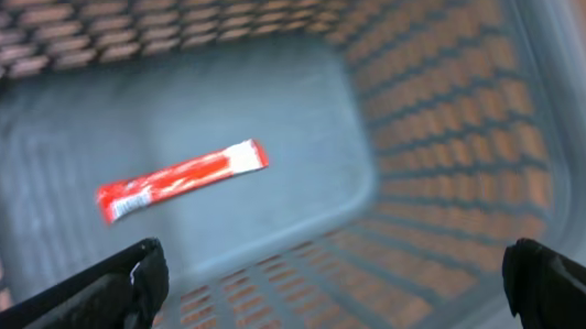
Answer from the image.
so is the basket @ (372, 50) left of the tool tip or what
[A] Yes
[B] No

B

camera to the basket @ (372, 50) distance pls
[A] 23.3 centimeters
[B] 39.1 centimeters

B

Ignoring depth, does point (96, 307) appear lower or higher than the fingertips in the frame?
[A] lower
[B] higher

A

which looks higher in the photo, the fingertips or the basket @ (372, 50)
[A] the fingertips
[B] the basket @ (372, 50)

B

